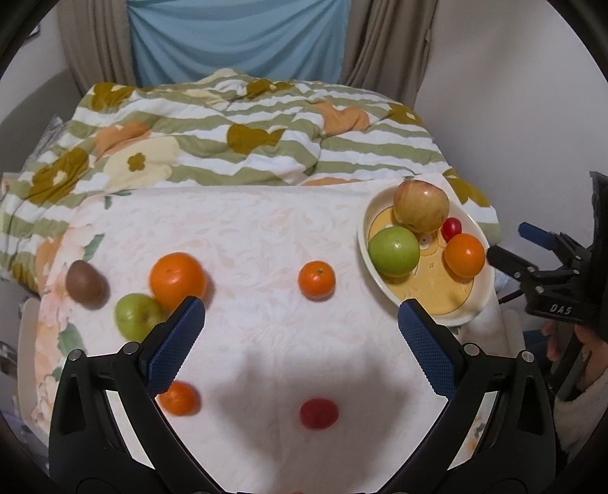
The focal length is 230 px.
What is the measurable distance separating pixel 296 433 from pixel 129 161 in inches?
30.14

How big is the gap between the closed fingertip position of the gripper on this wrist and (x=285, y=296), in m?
0.11

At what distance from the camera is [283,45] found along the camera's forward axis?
103.3cm

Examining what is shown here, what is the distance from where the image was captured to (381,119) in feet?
2.73

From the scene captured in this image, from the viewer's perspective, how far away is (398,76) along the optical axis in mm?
1068

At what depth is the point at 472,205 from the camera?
0.47 meters

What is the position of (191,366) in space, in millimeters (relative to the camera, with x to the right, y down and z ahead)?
(-106, 127, 178)

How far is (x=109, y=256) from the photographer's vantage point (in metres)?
0.23

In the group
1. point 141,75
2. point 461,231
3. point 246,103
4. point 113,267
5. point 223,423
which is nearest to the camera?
point 223,423

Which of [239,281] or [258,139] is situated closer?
[239,281]

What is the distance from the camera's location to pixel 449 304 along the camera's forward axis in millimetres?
230

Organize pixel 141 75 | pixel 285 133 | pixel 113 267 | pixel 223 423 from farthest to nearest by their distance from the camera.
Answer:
pixel 141 75 → pixel 285 133 → pixel 113 267 → pixel 223 423

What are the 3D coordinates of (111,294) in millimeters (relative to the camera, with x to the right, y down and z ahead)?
(-227, 74, 202)

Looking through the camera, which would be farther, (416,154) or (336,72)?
(336,72)

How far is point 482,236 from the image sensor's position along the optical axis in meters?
0.26

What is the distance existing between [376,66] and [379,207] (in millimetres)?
1196

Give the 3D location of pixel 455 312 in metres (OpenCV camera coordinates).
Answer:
(0.173, 0.091, 0.215)

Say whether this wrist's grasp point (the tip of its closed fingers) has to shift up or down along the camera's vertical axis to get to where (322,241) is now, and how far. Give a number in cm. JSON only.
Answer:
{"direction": "up", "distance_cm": 2.4}

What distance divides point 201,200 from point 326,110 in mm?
645

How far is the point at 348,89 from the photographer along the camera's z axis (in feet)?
3.35

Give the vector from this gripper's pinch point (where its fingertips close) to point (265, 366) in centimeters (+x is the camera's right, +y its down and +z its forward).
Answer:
(-3.5, 8.8, 5.8)

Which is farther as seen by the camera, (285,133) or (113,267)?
(285,133)

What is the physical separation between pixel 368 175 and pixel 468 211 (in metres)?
0.28

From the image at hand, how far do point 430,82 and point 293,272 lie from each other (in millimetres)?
1261

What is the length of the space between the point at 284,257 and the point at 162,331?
188mm

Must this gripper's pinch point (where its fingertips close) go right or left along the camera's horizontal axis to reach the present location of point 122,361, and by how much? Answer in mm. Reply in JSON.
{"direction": "left", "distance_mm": 61}

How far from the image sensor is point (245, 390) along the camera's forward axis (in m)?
0.17
